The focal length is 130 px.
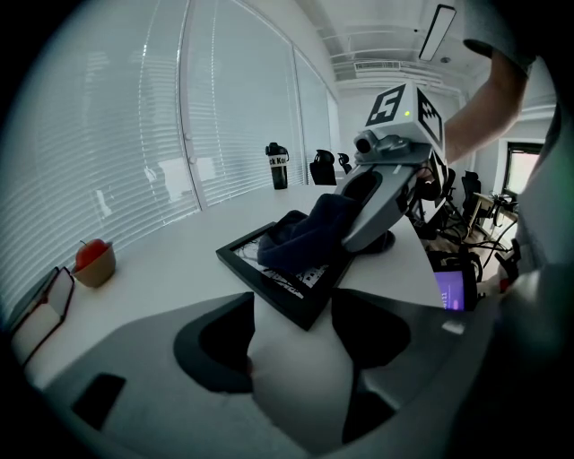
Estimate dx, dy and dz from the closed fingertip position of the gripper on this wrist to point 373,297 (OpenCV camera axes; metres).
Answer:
(0.037, -0.016, -0.048)

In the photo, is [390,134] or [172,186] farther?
[172,186]

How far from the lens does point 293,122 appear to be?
3.481 ft

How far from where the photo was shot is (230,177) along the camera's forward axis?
24.99 inches

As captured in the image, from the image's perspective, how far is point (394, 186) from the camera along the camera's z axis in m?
0.102

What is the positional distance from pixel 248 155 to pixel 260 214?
1.845ft

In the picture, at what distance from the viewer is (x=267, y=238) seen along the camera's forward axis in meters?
0.152

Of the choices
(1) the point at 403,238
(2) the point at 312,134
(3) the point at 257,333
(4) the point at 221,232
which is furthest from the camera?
(2) the point at 312,134

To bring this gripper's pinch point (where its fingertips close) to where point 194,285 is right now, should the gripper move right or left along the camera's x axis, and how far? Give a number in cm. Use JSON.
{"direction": "left", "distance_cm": 12.6}

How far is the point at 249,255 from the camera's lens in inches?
6.68

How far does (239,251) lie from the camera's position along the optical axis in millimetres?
180

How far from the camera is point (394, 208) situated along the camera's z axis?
4.10 inches

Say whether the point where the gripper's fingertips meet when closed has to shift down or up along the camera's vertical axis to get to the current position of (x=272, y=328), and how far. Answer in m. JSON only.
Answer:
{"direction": "down", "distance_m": 0.029}

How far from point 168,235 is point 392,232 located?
1.652 feet

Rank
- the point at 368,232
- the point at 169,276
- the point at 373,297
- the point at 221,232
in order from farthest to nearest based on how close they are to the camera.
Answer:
the point at 221,232
the point at 169,276
the point at 368,232
the point at 373,297

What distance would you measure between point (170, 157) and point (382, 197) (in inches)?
25.67

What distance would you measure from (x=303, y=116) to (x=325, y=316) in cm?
161.1

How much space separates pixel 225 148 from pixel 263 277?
2.298 feet

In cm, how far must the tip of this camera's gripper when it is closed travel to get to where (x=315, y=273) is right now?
3.0

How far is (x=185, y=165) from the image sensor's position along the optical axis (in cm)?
43.9

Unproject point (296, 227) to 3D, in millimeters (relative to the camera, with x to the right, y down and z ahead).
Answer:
(7, 0, 138)

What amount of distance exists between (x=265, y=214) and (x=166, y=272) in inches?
9.54

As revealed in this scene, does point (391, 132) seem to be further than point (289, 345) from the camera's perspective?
Yes

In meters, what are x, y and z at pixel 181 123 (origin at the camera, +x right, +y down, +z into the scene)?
(-0.437, -0.422, 0.374)

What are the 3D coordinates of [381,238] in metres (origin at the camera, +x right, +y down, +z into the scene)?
(0.108, 0.014, 0.142)

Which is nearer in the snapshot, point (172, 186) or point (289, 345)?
point (289, 345)

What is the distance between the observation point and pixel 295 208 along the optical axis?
35.7cm
